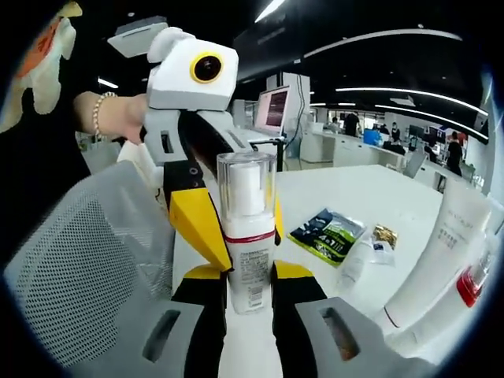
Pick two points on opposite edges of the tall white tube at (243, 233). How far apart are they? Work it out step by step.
Real size ≈ 2.6 cm
Edges: (224, 233), (274, 233)
Size in pixels = 274 − 224 = 50 px
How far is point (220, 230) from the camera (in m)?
0.084
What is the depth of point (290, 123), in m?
4.074
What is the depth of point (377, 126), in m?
3.779
